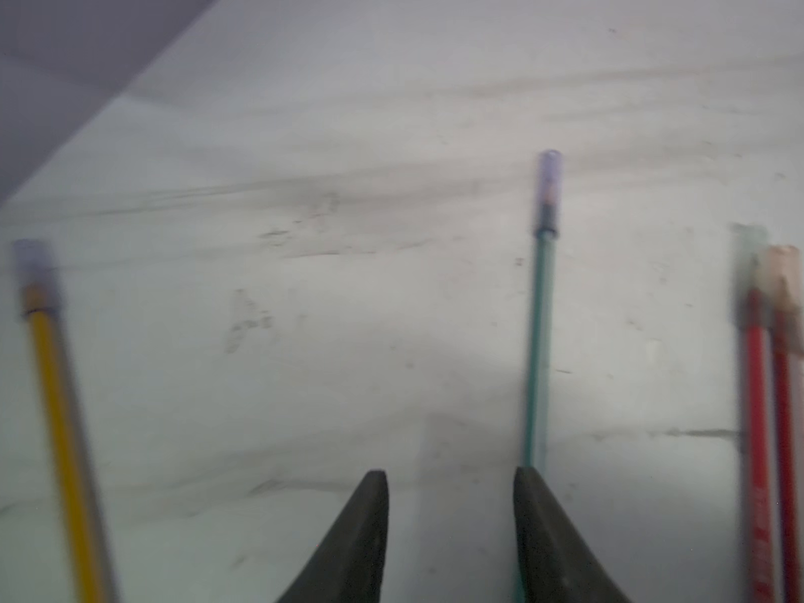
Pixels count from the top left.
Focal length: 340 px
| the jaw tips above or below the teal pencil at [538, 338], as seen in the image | Below. |
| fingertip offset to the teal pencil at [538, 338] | 3.8 centimetres to the right / 0.8 centimetres up / 5.8 centimetres forward. |
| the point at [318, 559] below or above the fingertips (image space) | Below. |
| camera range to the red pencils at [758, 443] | 12.0 centimetres. |
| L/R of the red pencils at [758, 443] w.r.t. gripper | Right. |
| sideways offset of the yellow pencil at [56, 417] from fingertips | 16.3 centimetres to the left. |
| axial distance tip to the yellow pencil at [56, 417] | 4.1 centimetres. |
